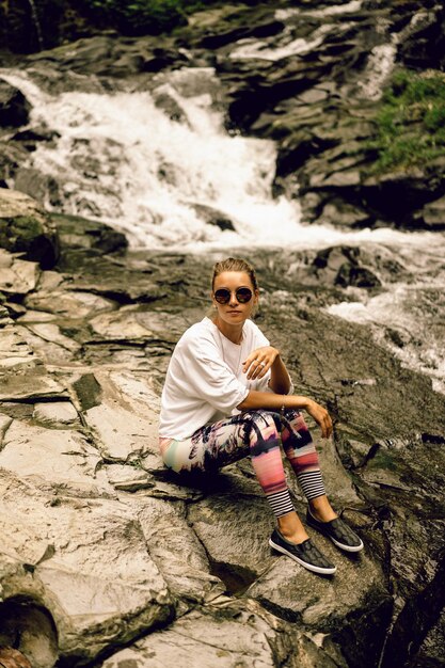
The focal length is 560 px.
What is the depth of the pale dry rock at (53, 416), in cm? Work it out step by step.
Endpoints: (32, 416), (78, 414)
Physical span ≈ 33.0 cm
Apparent span = √((78 - 32)² + (416 - 414)²) = 46 px
Depth = focal length · physical span / apparent span = 560 · 33.0 / 46 = 401.7 cm
